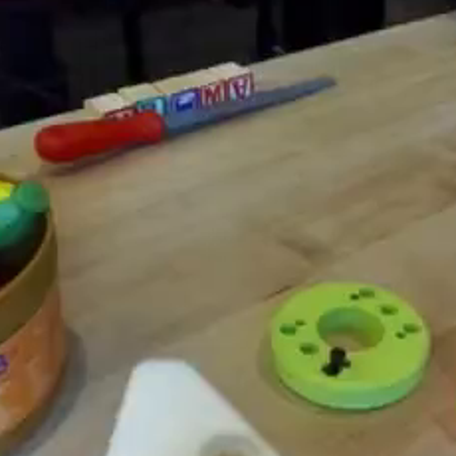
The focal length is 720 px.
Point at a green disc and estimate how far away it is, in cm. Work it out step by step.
Pixel: (347, 328)
Edges: (272, 346), (429, 346)
Size in the image = 429 - 272 = 157 px
Actual size ~ 8.5 cm
Depth = focal length * actual size / size in the image = 720 * 8.5 / 157 = 39.0 cm
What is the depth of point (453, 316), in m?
0.444
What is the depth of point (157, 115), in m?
0.601
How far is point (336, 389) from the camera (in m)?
0.368
